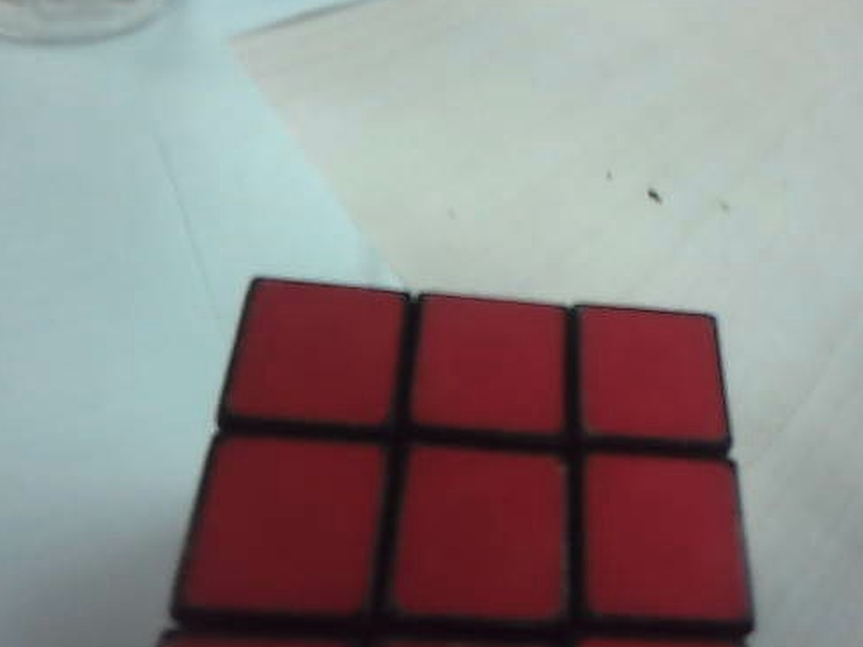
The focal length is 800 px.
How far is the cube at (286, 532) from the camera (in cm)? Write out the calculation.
Real size ~ 1.7 cm
Opposite edges: (192, 526), (376, 538)
Size in pixels = sqrt((376 - 192)**2 + (538 - 526)**2) = 184 px
Distance from the camera = focal length * real size / size in pixels = 800 * 1.7 / 184 = 7.4 cm
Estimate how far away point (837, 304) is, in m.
0.237
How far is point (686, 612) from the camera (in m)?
0.081
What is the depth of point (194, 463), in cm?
15.3
